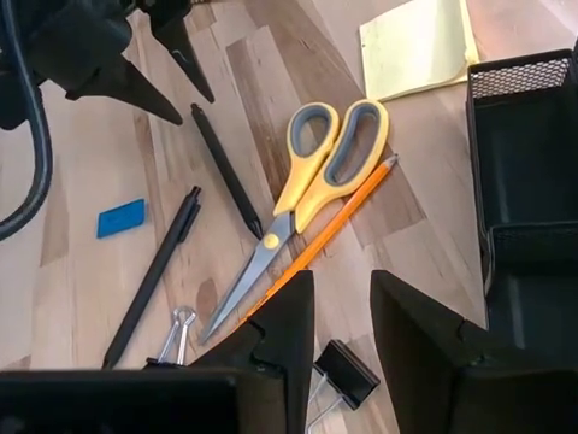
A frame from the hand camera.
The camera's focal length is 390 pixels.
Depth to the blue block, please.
0.317 m.

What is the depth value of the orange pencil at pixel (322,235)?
0.245 m.

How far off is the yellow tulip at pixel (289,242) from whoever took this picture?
Yellow tulip not found.

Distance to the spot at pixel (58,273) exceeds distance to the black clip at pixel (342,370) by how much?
0.116 m.

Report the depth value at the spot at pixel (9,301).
0.332 m.

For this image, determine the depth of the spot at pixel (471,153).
0.231 m.

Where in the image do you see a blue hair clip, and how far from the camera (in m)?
Not in frame.

